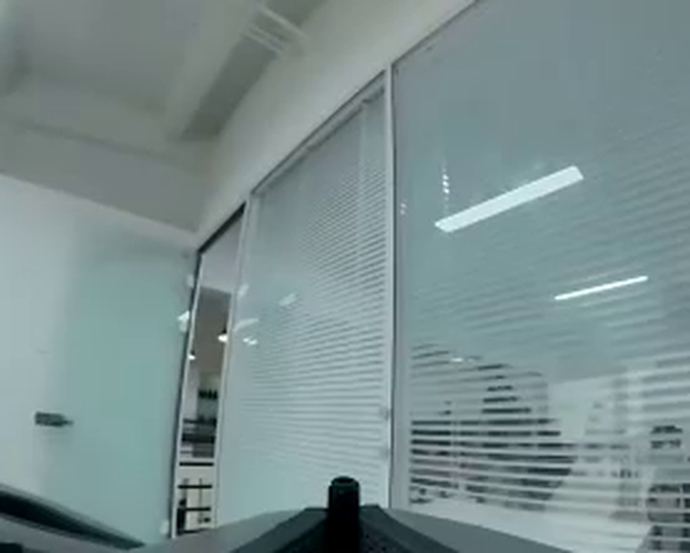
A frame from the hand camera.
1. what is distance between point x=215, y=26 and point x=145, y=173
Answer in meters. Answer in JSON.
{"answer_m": 1.18}
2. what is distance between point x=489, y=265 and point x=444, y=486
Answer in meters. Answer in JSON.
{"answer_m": 0.48}
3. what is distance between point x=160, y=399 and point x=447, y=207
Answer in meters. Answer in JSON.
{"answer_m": 2.21}
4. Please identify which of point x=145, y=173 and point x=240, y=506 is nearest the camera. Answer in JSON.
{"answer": "point x=240, y=506"}
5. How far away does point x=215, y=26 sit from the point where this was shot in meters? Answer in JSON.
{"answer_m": 2.12}
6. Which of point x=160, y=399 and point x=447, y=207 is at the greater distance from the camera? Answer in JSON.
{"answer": "point x=160, y=399"}
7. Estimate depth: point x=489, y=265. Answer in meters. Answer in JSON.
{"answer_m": 0.77}
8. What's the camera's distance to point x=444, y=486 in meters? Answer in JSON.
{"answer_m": 0.69}
